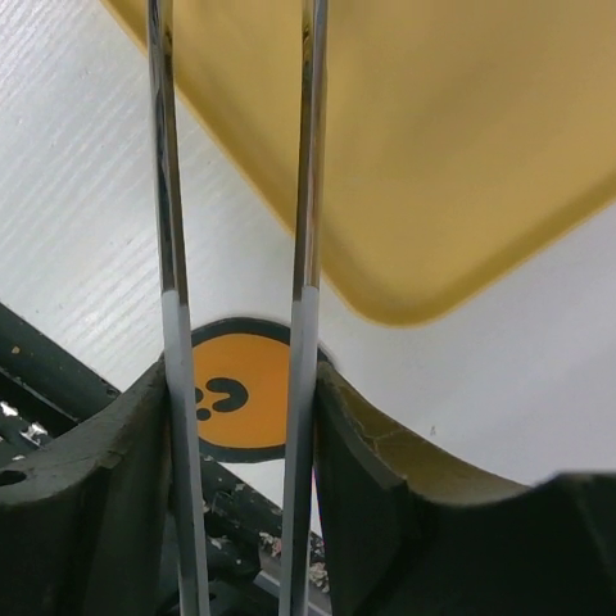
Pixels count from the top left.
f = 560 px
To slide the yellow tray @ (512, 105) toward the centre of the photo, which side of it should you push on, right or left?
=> right
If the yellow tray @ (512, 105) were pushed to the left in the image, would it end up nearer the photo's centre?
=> yes
